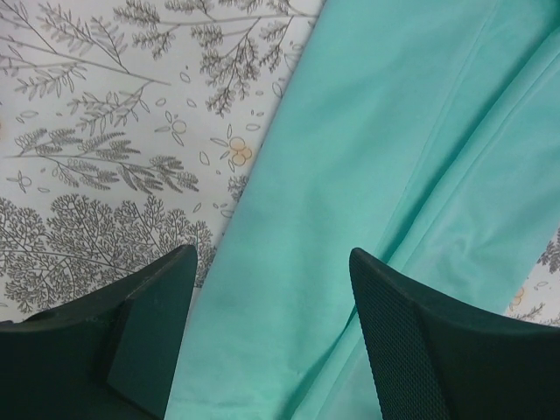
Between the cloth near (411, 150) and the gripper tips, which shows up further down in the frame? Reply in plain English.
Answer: The gripper tips are further down in the frame.
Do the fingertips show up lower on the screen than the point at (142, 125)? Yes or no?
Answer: Yes.
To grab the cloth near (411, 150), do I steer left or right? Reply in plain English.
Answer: Should be right.
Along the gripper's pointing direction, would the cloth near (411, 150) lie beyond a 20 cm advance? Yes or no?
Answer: no
